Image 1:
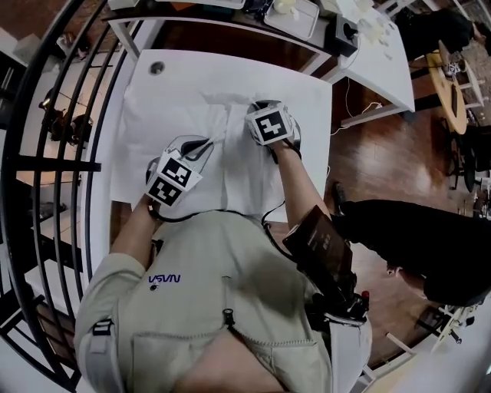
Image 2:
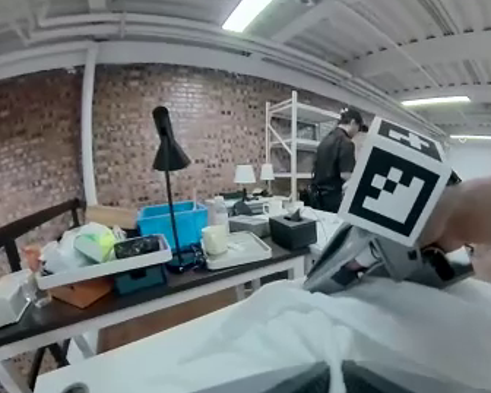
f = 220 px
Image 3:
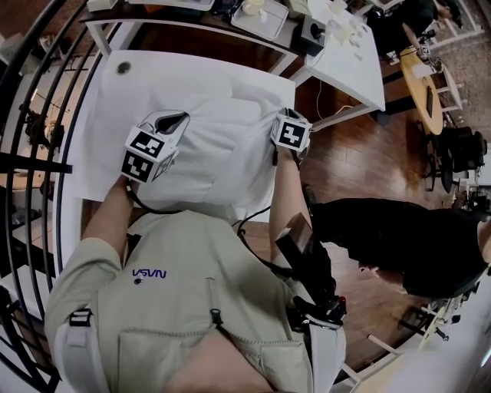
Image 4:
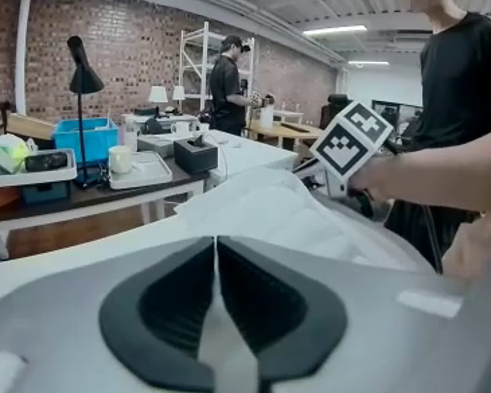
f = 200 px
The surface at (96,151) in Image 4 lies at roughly 0.74 metres from the camera.
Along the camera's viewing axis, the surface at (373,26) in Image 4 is 2.86 metres out.
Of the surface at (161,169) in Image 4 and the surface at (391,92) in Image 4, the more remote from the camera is the surface at (391,92) in Image 4.
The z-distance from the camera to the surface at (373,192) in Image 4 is 0.28 metres.
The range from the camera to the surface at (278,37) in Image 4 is 3.57 metres.
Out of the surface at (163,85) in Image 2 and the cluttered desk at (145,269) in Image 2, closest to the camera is the cluttered desk at (145,269) in Image 2.
